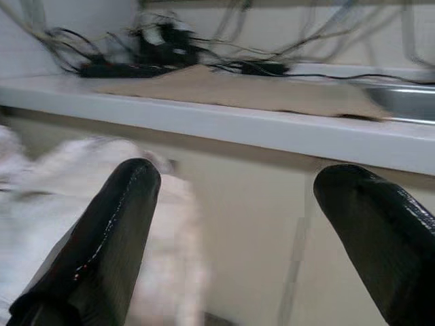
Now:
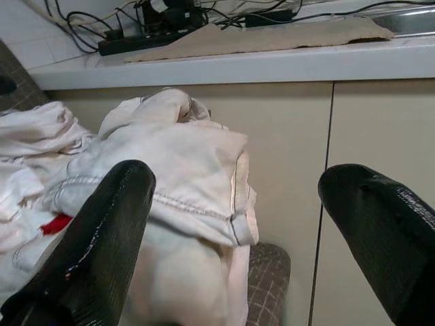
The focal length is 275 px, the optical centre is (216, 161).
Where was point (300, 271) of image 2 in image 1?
out of view
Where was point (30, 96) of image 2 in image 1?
out of view
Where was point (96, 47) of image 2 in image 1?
[78, 68]
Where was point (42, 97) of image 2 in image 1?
out of view
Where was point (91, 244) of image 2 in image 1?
on the gripper
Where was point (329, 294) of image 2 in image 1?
out of view
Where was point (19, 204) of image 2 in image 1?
out of view
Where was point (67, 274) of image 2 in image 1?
on the gripper
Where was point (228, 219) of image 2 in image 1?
out of view
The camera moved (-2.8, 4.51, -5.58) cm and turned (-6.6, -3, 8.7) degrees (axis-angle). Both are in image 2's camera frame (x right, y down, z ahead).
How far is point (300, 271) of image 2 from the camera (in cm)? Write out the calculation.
Match in image 1: out of view, so can't triangulate
Estimated depth: about 52.4 cm
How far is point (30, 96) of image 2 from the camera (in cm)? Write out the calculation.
Match in image 1: out of view, so can't triangulate
Estimated depth: about 51.6 cm
